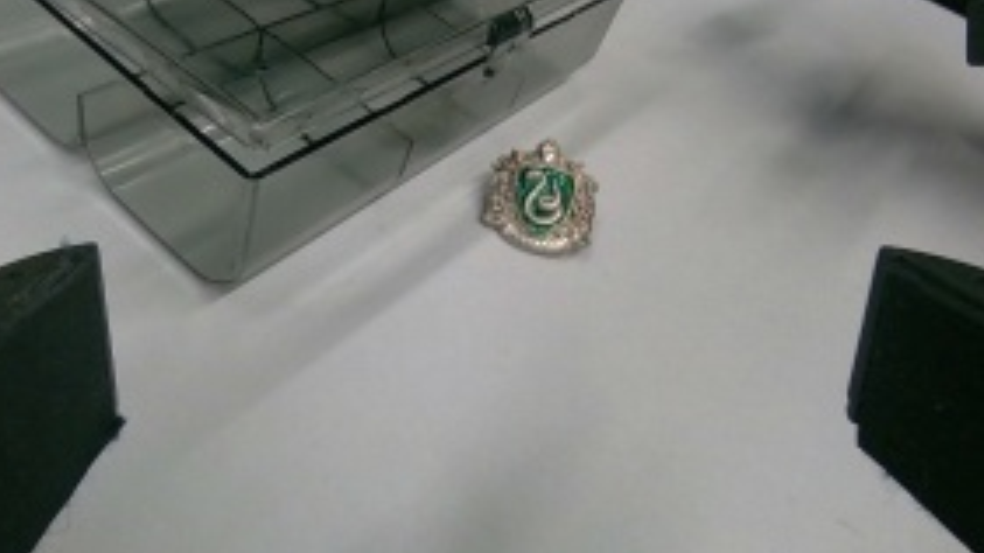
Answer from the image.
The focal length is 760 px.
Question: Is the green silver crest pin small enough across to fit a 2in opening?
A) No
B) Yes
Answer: B) Yes

